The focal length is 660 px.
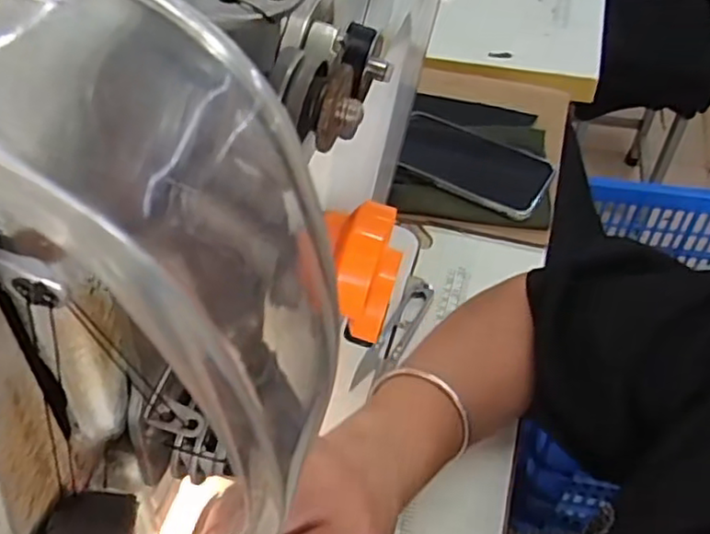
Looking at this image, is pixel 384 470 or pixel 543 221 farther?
pixel 543 221

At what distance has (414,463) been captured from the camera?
0.354 m

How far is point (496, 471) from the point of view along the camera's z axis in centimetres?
46.7

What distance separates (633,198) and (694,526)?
0.717 meters

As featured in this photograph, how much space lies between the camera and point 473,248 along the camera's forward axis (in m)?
0.612

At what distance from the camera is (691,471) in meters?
0.301

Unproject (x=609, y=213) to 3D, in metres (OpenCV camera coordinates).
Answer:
(0.375, -0.079, 0.975)

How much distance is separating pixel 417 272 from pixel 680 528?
33.6 cm

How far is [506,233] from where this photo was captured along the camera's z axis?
61.2 cm

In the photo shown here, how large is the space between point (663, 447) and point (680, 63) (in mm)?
1223

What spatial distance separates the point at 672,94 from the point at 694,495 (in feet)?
4.106

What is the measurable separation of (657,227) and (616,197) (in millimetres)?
89

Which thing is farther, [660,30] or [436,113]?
[660,30]

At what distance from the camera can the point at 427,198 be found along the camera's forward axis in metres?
0.631

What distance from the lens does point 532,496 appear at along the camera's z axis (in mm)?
842

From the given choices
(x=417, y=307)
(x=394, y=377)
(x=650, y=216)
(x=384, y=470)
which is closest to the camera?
(x=384, y=470)

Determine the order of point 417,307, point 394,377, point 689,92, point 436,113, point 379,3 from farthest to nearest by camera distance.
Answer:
1. point 689,92
2. point 436,113
3. point 417,307
4. point 394,377
5. point 379,3

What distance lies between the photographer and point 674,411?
1.080ft

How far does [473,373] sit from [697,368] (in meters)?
0.121

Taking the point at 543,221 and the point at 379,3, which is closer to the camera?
the point at 379,3

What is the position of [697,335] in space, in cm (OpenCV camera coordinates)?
(17.5, 3.5, 33.7)

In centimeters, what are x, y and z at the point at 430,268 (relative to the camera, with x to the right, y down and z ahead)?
(6.9, 0.1, 59.8)

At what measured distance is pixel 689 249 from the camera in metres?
0.989
